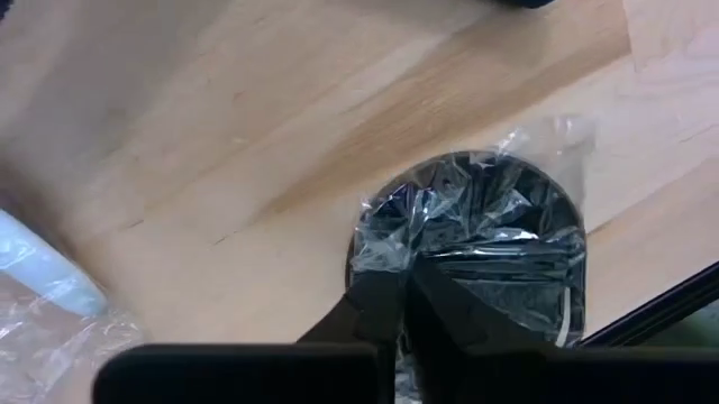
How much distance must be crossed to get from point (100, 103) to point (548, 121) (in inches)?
4.41

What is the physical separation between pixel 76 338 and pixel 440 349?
10.4cm

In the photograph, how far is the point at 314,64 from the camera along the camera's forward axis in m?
0.08

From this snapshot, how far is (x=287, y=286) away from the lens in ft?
0.35

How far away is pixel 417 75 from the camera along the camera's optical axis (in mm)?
89

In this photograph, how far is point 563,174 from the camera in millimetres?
110

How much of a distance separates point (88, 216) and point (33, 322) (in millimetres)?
38

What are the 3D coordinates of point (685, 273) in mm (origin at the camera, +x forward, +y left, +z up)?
(141, -126, -27)

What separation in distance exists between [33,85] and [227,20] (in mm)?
43

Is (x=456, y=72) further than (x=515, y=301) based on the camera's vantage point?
No

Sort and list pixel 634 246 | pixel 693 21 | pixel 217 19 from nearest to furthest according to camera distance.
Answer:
pixel 217 19 → pixel 693 21 → pixel 634 246

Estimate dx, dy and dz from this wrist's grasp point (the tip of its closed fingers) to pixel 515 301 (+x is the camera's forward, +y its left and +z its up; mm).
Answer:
(2, -37, -11)

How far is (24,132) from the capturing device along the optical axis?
79 millimetres

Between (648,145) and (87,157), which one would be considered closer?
(87,157)

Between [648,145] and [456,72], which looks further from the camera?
[648,145]

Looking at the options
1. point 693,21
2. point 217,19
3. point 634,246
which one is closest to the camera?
point 217,19

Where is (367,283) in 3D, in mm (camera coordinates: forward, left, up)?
(80, -1, -17)

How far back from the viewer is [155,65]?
7.8cm

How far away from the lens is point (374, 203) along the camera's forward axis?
0.332 feet

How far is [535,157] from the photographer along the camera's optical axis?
0.346 ft

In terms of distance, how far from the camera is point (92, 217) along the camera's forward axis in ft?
0.29

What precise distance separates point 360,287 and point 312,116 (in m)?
0.04

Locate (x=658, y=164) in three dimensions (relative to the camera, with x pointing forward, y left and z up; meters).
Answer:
(0.115, -0.095, 0.013)

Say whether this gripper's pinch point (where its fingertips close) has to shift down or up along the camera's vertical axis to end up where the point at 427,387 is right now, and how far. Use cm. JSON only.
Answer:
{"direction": "down", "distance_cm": 1.7}

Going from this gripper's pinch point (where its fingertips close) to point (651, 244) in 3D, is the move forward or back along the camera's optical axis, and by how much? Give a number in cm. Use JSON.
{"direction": "forward", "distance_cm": 2.1}

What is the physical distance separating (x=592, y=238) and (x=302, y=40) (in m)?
0.11

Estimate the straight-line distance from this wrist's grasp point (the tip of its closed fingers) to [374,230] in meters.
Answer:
0.02
